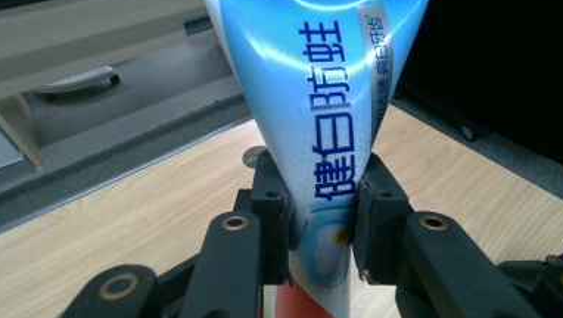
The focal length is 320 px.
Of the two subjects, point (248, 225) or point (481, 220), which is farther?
point (481, 220)

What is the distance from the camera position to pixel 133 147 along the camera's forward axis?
1509mm

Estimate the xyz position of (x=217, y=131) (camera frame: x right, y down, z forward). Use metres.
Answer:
(-0.310, -0.132, 1.553)

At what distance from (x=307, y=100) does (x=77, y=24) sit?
4.856ft

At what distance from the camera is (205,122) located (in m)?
1.63

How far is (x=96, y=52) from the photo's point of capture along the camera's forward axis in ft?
4.33

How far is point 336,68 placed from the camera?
0.08 meters

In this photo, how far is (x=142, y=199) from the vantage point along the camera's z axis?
429 mm

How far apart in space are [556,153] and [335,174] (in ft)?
4.72

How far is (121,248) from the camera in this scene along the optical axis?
377 millimetres

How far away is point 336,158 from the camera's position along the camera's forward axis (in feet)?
0.27

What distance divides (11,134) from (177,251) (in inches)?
52.67

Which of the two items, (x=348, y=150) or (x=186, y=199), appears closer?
(x=348, y=150)

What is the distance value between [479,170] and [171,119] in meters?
1.47

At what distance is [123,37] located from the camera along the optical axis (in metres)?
1.35

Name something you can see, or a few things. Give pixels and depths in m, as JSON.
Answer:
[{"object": "blue toothpaste tube", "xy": [324, 89], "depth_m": 0.079}]

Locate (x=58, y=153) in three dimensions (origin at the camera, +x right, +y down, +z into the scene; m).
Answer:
(-1.031, -0.024, 1.473)

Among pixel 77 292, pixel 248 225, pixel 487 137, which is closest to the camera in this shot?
pixel 248 225
